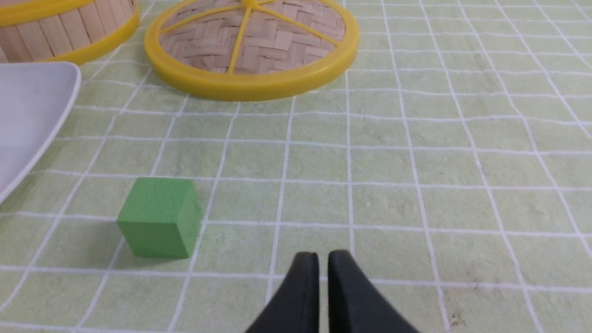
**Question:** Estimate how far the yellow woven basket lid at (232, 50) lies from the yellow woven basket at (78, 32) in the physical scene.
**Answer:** I get 6.1 inches.

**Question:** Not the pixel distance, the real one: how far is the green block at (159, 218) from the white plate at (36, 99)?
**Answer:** Roughly 8.6 inches in a straight line.

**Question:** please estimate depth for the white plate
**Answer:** Around 14.3 inches.

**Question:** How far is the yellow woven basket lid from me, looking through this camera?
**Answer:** 15.4 inches.

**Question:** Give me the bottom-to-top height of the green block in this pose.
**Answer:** It's 1.4 inches tall.

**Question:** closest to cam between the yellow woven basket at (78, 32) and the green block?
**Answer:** The green block is the nearer one.

